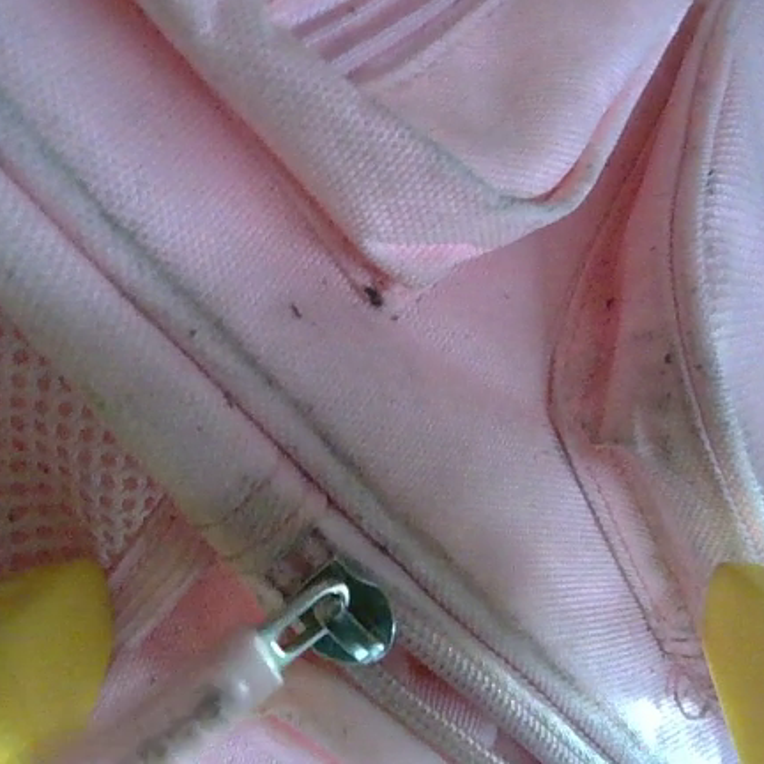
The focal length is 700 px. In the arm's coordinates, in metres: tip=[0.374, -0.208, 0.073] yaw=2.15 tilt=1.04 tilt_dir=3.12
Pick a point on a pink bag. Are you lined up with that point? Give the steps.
Pink bag: at (423, 252)
Spot straight below the gripper: (405, 598)
Offset right in the image ≈ -0.013 m, after correcting for the viewing angle (in raw pixels, the point is right of the landing spot)
Offset up in the image ≈ 0.041 m
Image right, in the arm's axes = (cos(yaw), sin(yaw)) = (cos(2.15), sin(2.15)) = (-0.547, 0.837)
Image up, in the arm's axes = (-sin(yaw), cos(yaw)) = (-0.837, -0.547)
Move = offset right × image right + offset up × image up = -0.013 × (-0.547, 0.837) + 0.041 × (-0.837, -0.547) = (-0.027, -0.033) m
Target = tip + move = (0.374, -0.208) + (-0.027, -0.033) = (0.347, -0.241) m
Distance to move = √((-0.027)² + (-0.033)²) = 0.043 m
Lined up (within 0.02 m)? 0.043 ≥ 0.02, so no
